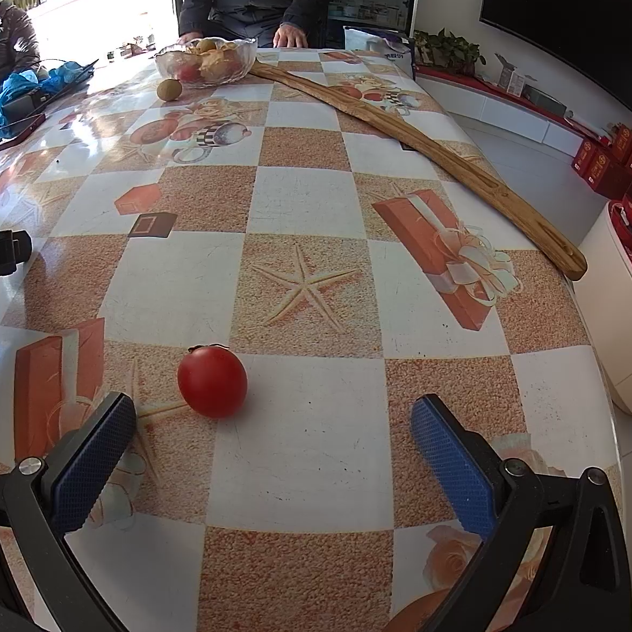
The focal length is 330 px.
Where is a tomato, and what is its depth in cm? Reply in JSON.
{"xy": [212, 382], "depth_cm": 10.0}
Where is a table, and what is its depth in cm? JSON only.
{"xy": [311, 197], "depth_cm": 18.3}
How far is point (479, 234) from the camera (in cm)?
16.5
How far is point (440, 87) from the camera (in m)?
1.36
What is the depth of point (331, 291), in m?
0.14
